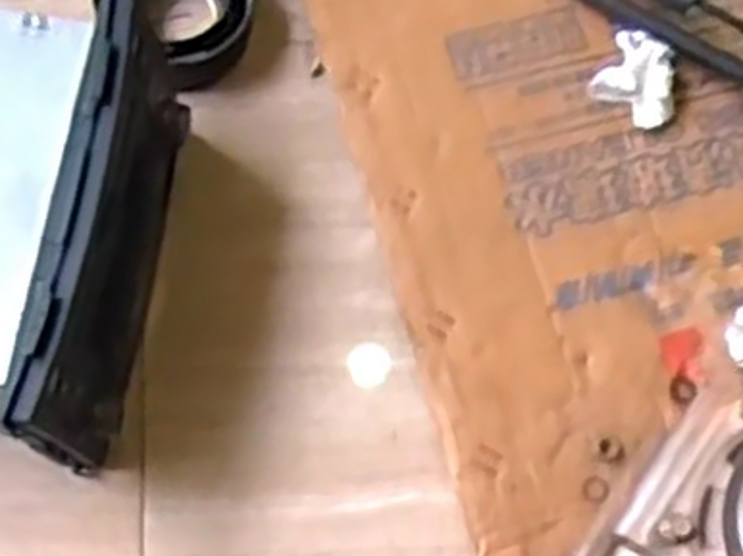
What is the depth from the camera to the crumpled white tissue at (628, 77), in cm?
64.6
